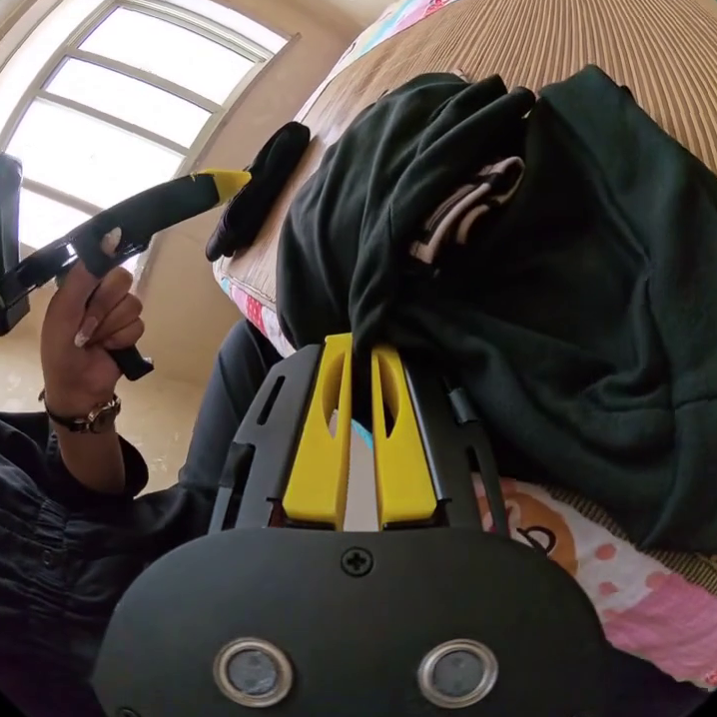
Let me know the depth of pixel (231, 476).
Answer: Approximately 6.8 centimetres.
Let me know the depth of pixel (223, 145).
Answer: Approximately 98.9 centimetres.
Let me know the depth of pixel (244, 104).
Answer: Approximately 92.7 centimetres.
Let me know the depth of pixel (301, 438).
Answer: Approximately 7.7 centimetres.
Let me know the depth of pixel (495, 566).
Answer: Approximately 4.3 centimetres.
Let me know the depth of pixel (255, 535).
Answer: Approximately 4.9 centimetres.
